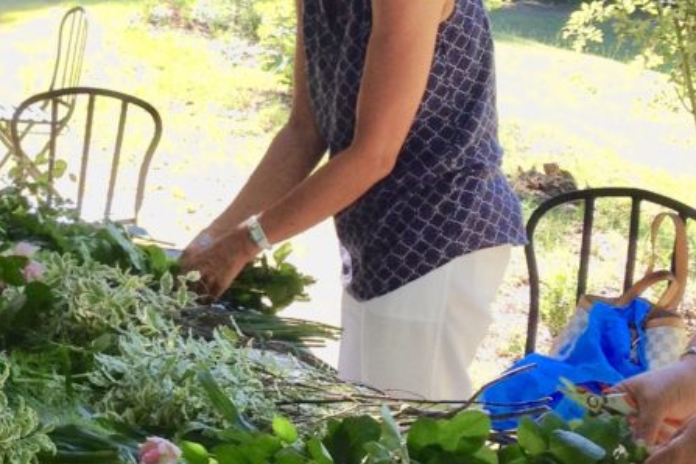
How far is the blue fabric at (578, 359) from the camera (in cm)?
195.4
